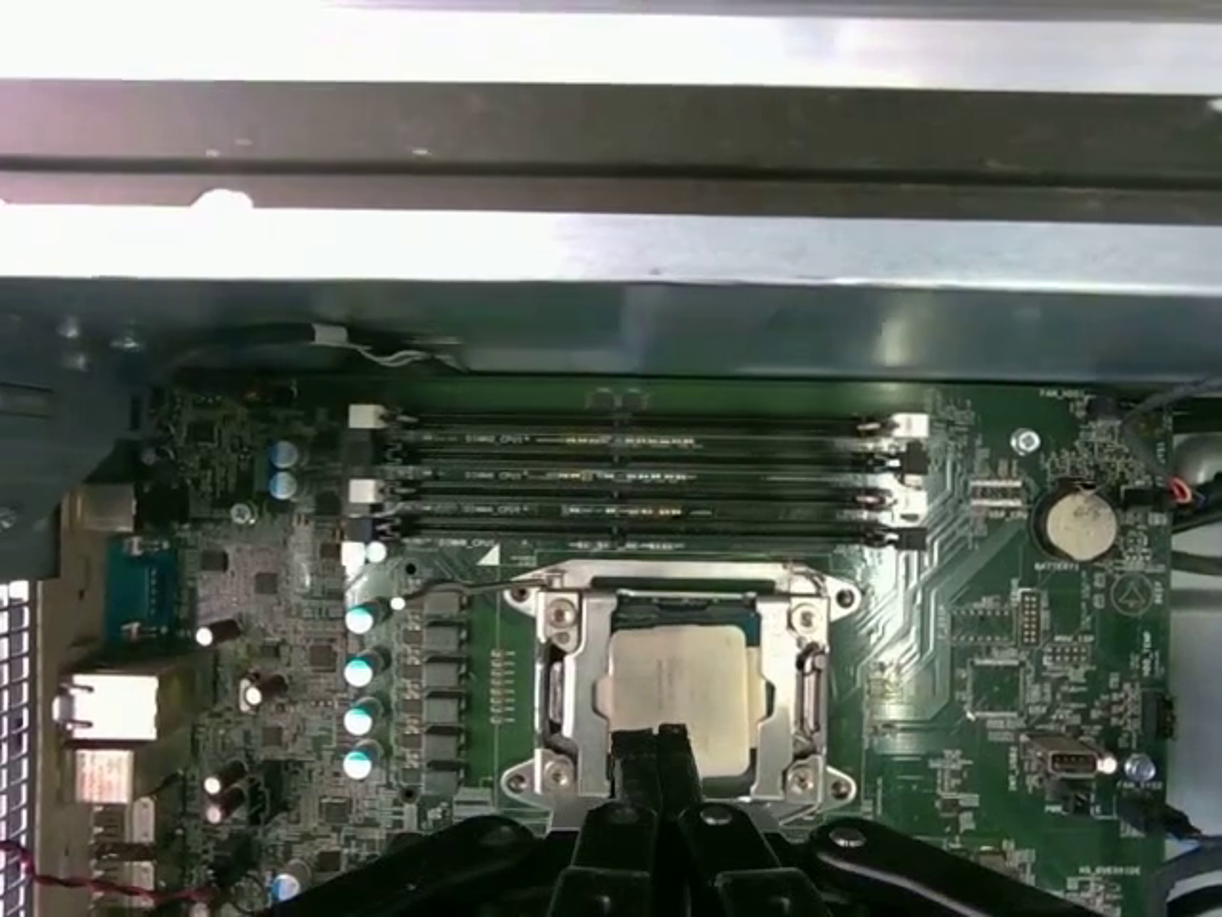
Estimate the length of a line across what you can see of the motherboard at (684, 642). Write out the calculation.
Actual span ≈ 30.3 cm
Edge pixels: (111, 642), (1167, 642)
Span in pixels = 1167 − 111 = 1056 px
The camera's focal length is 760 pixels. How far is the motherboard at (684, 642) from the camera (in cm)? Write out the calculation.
Depth = focal length × actual span ÷ span in pixels = 760 × 30.3 ÷ 1056 = 21.8 cm
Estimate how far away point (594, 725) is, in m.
0.211
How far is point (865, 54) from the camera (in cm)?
6.9
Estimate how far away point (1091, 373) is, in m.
0.191
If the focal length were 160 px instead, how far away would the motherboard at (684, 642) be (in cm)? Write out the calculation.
Depth = focal length × actual span ÷ span in pixels = 160 × 30.3 ÷ 1056 = 4.6 cm
